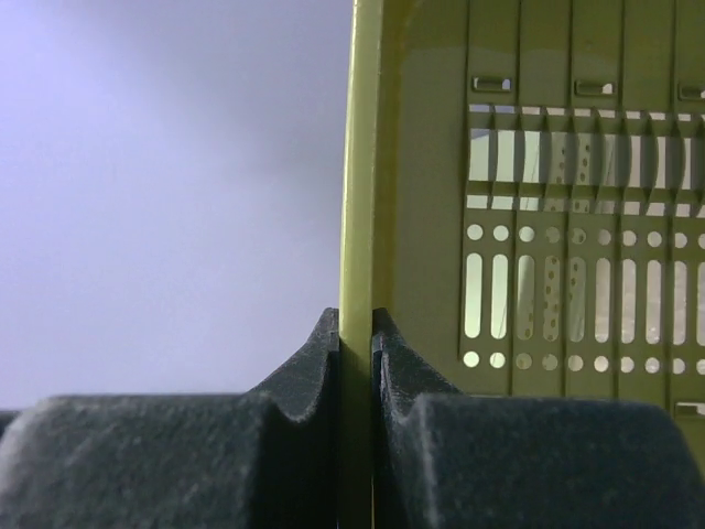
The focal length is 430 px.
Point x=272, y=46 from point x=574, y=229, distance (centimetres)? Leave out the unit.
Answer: 40.7
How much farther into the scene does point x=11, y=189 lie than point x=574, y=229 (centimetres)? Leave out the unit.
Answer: 22.3
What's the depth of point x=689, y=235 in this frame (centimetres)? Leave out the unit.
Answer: 22.3
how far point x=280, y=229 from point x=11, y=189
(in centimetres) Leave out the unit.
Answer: 28.7
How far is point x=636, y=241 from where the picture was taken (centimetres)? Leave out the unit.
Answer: 22.4
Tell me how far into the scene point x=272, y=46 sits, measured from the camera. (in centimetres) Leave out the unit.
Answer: 48.5
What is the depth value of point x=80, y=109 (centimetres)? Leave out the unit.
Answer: 44.3
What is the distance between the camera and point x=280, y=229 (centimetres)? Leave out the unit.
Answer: 55.9
